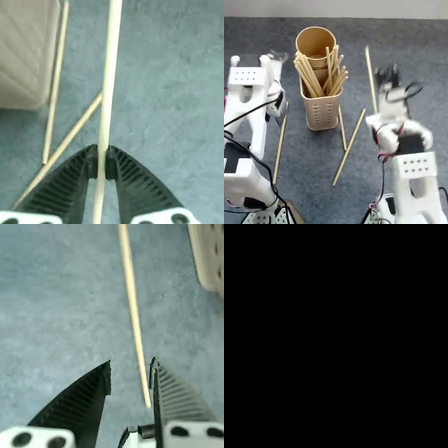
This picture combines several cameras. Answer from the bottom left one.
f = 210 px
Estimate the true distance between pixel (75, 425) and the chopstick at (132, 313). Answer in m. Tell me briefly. It comes to 0.111 m.
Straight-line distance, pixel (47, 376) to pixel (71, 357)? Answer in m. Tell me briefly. 0.035 m or so.
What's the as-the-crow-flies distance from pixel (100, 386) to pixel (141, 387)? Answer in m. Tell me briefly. Somewhere around 0.121 m.
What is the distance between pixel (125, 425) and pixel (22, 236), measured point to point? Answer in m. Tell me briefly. I'd say 0.219 m.
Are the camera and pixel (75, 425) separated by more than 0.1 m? no
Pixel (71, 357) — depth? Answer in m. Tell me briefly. 0.201 m or so.
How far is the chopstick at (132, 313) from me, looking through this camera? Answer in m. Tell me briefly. I'd estimate 0.176 m.
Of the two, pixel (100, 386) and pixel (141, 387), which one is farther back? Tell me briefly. Looks like pixel (141, 387).
